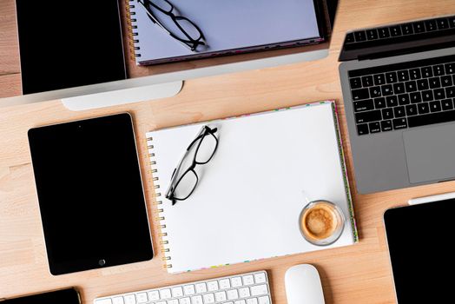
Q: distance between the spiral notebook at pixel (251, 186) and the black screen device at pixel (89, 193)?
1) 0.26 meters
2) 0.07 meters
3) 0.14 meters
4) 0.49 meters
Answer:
1) 0.26 meters
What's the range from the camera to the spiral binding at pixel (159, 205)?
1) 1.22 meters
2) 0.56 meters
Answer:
1) 1.22 meters
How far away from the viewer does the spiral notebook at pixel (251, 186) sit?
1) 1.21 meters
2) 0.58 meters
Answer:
1) 1.21 meters
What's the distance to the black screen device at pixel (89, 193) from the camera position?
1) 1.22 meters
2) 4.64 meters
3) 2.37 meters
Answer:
1) 1.22 meters
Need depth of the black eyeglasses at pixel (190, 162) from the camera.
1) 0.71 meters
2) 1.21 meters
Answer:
2) 1.21 meters
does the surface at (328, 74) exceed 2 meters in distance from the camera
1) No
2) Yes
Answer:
1) No
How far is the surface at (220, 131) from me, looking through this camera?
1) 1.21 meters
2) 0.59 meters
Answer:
1) 1.21 meters
